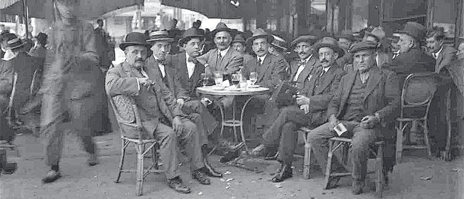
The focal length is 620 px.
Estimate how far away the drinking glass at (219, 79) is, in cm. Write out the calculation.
Edges: (218, 71), (218, 85)
Real span ≈ 12.7 cm
Apparent span = 85 - 71 = 14 px
Depth = focal length * real span / apparent span = 620 * 12.7 / 14 = 562.4 cm
